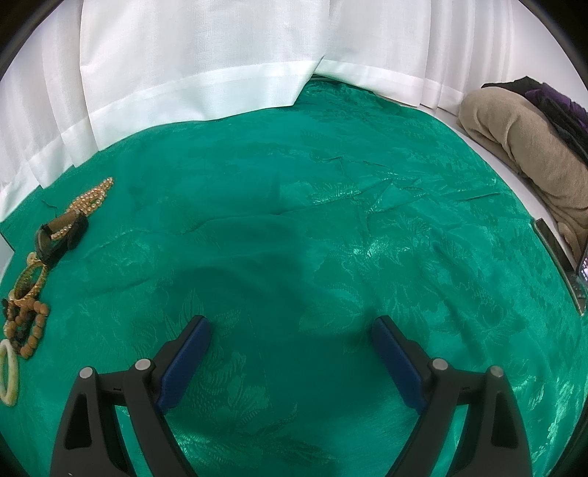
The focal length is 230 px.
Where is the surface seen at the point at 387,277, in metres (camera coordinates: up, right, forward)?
(-0.015, 0.057, 0.124)

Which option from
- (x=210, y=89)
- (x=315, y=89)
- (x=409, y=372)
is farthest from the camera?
(x=315, y=89)

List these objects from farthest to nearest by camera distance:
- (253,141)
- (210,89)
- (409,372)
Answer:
(210,89) → (253,141) → (409,372)

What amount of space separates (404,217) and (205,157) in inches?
8.13

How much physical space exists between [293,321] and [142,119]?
461mm

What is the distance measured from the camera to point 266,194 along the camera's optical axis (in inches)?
6.74

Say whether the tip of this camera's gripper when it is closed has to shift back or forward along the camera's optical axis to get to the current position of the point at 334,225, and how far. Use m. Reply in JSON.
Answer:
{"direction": "forward", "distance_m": 0.021}

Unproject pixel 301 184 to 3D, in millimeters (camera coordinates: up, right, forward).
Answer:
(56, 9, 179)

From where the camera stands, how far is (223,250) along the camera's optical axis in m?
0.14

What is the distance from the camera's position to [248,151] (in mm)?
221

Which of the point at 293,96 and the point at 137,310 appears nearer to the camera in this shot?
the point at 137,310

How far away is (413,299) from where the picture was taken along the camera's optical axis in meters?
0.11

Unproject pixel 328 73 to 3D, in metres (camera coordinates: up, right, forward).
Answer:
(0.407, 0.086, 0.387)

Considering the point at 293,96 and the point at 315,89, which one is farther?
the point at 315,89

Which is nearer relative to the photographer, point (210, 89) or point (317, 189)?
point (317, 189)

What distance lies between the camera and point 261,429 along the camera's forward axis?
76 millimetres

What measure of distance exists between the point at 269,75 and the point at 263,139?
0.17m

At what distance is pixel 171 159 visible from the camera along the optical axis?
225mm

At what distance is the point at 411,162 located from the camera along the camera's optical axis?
0.683ft

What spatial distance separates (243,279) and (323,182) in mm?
108

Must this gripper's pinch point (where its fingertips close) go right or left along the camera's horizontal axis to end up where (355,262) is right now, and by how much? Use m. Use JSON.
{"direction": "right", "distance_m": 0.038}

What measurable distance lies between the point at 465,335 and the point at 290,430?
4.30 inches

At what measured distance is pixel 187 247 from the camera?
0.458ft

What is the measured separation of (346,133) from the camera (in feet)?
0.82

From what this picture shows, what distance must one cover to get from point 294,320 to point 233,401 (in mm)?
52

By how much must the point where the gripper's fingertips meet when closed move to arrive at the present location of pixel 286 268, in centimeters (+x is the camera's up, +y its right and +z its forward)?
(2.7, -0.4, 0.1)

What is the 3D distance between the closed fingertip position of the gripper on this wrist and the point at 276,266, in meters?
0.03
